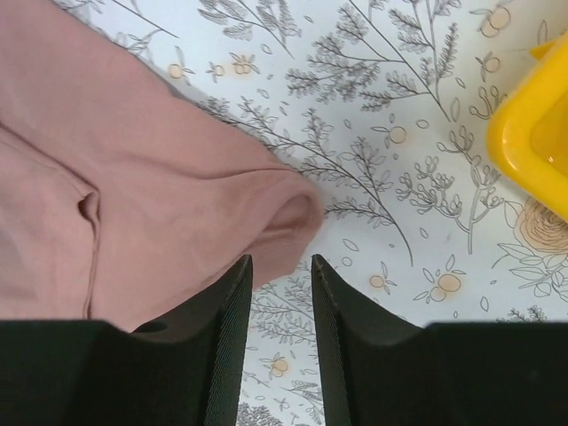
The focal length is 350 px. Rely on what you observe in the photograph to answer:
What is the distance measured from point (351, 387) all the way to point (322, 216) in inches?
6.02

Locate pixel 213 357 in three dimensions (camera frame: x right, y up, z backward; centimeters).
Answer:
(-1.4, -2.7, -6.7)

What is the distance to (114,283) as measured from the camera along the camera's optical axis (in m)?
0.258

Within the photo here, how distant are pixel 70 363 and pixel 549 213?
0.731ft

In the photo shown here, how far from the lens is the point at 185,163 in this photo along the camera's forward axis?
0.213 metres

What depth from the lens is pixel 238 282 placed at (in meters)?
0.109

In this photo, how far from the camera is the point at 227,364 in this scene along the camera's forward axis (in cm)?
8.2

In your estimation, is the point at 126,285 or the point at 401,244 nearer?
the point at 401,244

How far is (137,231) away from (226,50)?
0.132m

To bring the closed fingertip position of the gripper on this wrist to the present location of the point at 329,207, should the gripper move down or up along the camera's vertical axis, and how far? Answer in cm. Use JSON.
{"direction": "up", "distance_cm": 2.5}

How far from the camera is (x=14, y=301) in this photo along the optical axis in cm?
29.5

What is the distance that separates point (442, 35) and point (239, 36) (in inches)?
4.19

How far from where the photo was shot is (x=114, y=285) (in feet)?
0.849

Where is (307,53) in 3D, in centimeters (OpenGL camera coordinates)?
(1.3, 8.8, -18.8)

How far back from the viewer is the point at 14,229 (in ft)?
0.881

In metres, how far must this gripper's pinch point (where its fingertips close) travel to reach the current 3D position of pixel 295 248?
0.068

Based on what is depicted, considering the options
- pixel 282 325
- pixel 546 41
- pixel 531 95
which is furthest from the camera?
pixel 282 325

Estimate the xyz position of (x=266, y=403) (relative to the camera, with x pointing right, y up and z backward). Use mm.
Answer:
(-14, -144, -267)

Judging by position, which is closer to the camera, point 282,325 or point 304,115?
point 304,115

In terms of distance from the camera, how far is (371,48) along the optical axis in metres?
0.180

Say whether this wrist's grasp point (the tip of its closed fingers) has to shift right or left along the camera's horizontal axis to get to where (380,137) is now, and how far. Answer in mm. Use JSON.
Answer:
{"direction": "right", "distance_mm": 54}

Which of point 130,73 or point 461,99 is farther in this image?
point 130,73

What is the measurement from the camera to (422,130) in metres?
0.186

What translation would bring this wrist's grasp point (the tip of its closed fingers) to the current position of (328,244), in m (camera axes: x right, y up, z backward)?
(0.029, 0.002, -0.068)

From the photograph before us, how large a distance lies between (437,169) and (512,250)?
63 mm

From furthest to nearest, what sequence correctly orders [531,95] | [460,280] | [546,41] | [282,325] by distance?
[282,325] > [460,280] > [546,41] > [531,95]

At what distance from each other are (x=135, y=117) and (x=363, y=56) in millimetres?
141
